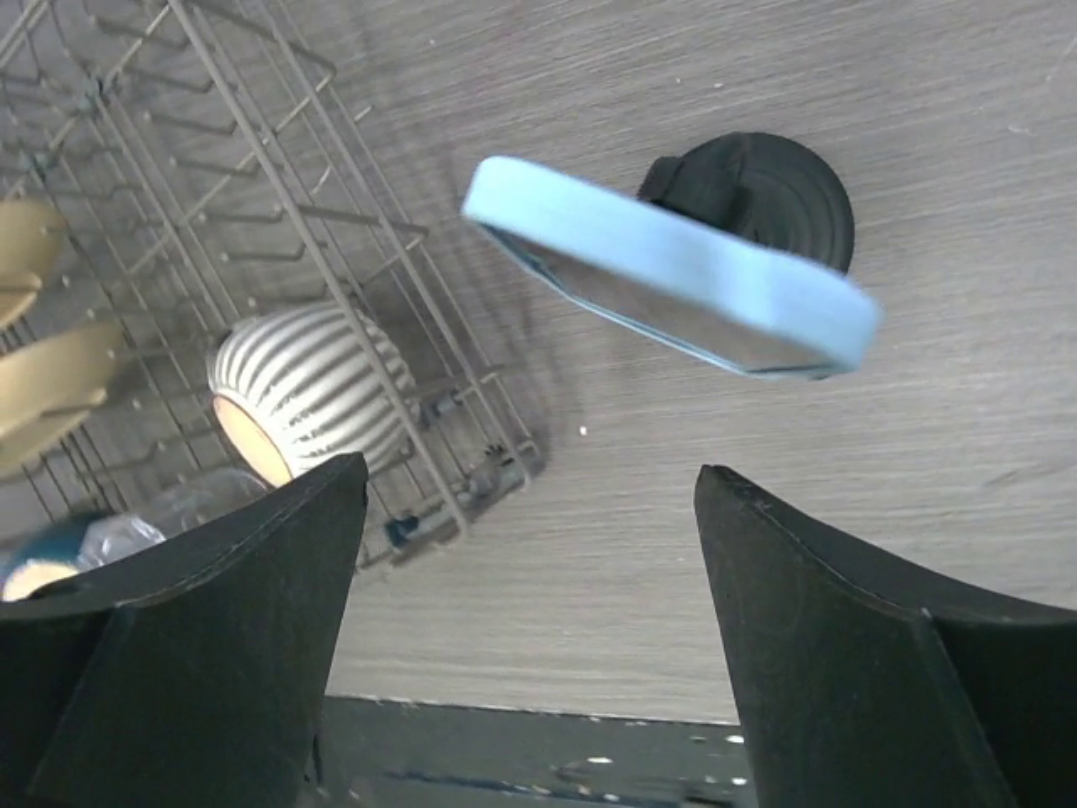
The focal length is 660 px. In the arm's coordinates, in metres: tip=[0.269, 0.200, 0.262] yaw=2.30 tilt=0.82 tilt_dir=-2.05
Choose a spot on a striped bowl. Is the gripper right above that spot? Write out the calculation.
Striped bowl: pixel (300, 399)
Where the gripper would land: (690, 386)
Error right in the picture ~ -0.155 m
Error up in the picture ~ 0.000 m
Picture right, in the arm's axes = (cos(yaw), sin(yaw)) = (cos(2.30), sin(2.30)) = (-0.666, 0.746)
Picture up, in the arm's axes = (-sin(yaw), cos(yaw)) = (-0.746, -0.666)
Move = error right * picture right + error up * picture up = -0.155 * (-0.666, 0.746) + 0.000 * (-0.746, -0.666) = (0.103, -0.116) m
Target = tip + move = (0.269, 0.200) + (0.103, -0.116) = (0.372, 0.084) m
Length of the move = sqrt(0.103**2 + (-0.116)**2) = 0.155 m
Lined up (within 0.02 m)? 0.155 >= 0.02, so no
